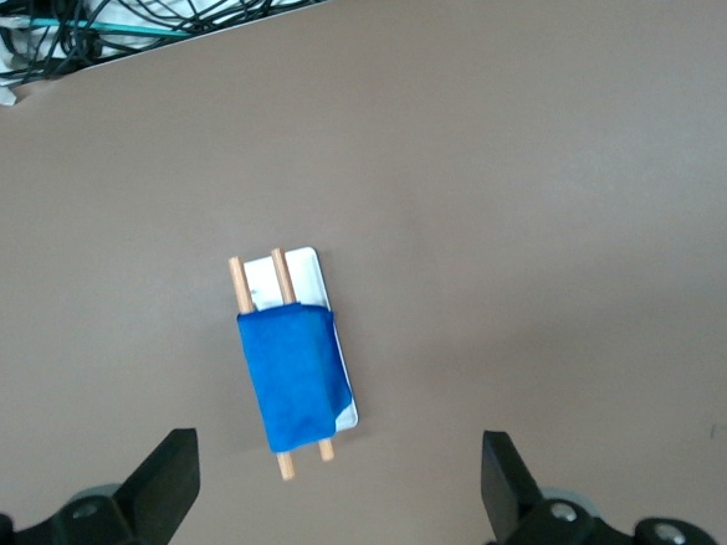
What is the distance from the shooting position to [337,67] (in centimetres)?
64.2

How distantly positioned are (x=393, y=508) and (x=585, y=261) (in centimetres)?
41.4

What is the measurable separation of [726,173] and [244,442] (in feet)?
2.40

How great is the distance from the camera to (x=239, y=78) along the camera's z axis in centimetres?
64.6

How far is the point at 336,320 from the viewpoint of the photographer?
25.08 inches

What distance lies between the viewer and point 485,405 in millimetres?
629

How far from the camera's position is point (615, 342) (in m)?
0.62

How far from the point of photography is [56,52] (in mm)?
652

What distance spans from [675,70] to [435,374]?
1.682ft

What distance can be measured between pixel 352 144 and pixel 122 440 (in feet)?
1.64

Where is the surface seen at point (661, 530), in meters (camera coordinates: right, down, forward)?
(0.061, 0.053, 0.096)

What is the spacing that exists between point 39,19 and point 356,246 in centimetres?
51.5

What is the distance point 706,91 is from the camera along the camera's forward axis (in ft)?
2.06

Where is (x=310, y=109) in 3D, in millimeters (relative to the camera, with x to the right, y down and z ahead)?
(-71, -216, 642)

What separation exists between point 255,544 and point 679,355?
61.5 cm

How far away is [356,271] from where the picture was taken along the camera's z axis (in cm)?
63.7

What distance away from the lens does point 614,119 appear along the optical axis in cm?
63.0

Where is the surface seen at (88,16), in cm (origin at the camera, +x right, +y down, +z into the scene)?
(-36.9, -34.4, 65.1)
